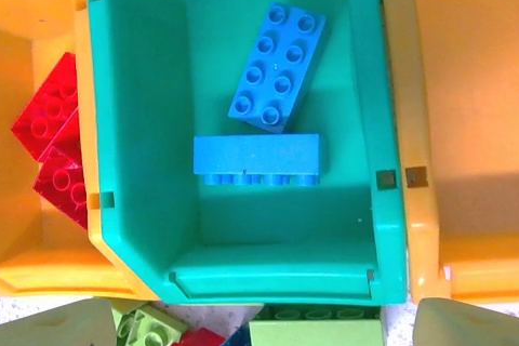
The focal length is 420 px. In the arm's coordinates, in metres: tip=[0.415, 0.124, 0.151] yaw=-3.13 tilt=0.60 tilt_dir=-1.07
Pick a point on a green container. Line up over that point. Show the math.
Green container: at (136, 114)
Spot straight below the gripper: (333, 249)
Offset right in the picture ≈ -0.083 m
Offset up in the picture ≈ 0.063 m
Picture right, in the arm's axes = (cos(yaw), sin(yaw)) = (cos(-3.13), sin(-3.13)) = (-1.000, -0.012)
Picture up, in the arm's axes = (-sin(yaw), cos(yaw)) = (0.012, -1.000)
Move = offset right × picture right + offset up × picture up = -0.083 × (-1.000, -0.012) + 0.063 × (0.012, -1.000) = (0.084, -0.062) m
New position = tip + move = (0.415, 0.124) + (0.084, -0.062) = (0.499, 0.062) m
Length of the move = √(0.084² + (-0.062)²) = 0.104 m
Lined up to begin with (within 0.02 m)? 0.104 ≥ 0.02, so no
